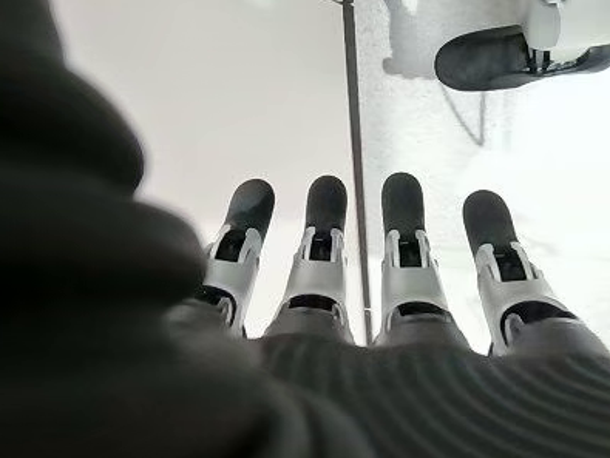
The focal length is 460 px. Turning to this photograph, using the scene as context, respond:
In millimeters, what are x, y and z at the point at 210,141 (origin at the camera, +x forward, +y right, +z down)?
(283, -57, -54)

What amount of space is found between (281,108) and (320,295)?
275mm

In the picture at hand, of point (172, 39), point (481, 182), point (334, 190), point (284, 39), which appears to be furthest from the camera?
point (481, 182)

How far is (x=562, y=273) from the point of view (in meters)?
0.47

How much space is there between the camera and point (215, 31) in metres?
0.28

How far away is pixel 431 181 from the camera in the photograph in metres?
0.51

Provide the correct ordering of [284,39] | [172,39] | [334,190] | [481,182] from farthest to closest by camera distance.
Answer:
[481,182] > [284,39] > [172,39] > [334,190]

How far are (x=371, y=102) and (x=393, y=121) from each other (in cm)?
3.4

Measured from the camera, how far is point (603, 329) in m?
0.47

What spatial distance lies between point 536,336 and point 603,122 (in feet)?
1.44

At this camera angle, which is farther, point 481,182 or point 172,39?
point 481,182

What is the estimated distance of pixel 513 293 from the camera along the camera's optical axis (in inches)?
3.69

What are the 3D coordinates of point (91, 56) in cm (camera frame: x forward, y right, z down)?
(20.8, -9.5, -7.8)

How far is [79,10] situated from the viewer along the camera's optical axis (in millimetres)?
201

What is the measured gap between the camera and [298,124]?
37.8 centimetres

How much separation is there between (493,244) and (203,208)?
7.97 inches

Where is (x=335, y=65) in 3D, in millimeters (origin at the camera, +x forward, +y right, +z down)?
(434, 30, -158)

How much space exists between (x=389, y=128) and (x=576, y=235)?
22.4cm

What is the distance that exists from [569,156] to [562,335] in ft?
1.42

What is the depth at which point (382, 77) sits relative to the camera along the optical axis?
19.85 inches

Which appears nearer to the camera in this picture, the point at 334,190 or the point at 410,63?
the point at 334,190

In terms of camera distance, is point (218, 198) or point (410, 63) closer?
point (218, 198)

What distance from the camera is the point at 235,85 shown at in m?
0.30
